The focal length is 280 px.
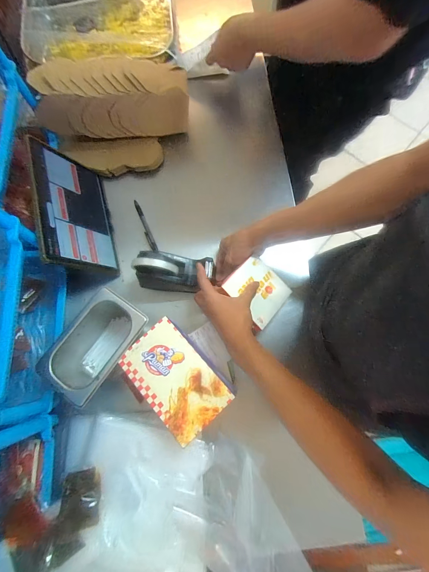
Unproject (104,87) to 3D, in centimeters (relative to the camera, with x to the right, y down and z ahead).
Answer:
(-22.4, -40.5, 56.5)

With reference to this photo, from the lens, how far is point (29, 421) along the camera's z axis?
1.454 feet

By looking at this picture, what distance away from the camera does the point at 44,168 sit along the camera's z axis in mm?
521

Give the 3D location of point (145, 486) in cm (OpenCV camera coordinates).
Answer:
(-11.6, 33.8, 46.7)

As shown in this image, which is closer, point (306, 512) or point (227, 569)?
point (227, 569)

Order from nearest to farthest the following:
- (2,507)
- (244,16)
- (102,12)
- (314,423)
(314,423)
(2,507)
(244,16)
(102,12)

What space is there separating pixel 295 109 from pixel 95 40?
545 millimetres

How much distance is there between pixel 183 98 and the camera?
1.993ft

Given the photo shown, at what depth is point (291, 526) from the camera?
0.48 metres

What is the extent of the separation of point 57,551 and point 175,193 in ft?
2.43

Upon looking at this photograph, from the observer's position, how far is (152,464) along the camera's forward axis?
476mm

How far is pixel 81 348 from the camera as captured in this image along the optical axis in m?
0.54

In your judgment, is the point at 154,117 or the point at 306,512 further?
the point at 154,117

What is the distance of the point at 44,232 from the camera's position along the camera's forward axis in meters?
0.47

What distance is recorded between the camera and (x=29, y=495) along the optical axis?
0.45m

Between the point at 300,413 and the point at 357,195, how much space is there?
0.30 m

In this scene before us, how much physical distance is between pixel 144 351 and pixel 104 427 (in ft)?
0.51

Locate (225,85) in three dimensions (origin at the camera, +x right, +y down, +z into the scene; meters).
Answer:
(0.030, -0.540, 0.745)

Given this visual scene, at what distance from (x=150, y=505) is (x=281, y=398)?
0.31 meters

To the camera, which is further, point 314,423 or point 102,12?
point 102,12

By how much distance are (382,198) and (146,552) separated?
644 millimetres

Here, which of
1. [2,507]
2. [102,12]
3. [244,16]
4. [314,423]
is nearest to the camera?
[314,423]

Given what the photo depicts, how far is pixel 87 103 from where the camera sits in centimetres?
57.6
